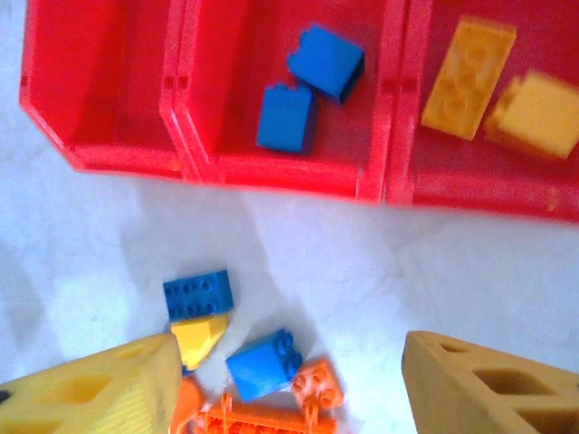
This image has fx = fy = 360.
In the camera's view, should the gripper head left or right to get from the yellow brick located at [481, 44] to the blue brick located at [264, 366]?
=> left
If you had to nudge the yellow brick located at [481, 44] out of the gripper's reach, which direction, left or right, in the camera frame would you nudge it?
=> right
